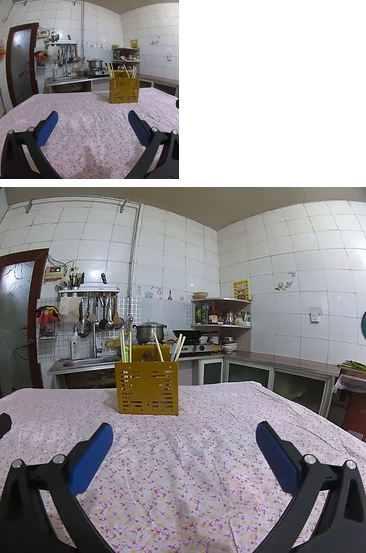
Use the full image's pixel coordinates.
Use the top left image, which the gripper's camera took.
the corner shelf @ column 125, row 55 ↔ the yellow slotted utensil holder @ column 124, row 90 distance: 1.947 meters.
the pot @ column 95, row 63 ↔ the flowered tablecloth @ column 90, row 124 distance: 1.261 meters.
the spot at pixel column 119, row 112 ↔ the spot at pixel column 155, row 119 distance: 0.158 meters.
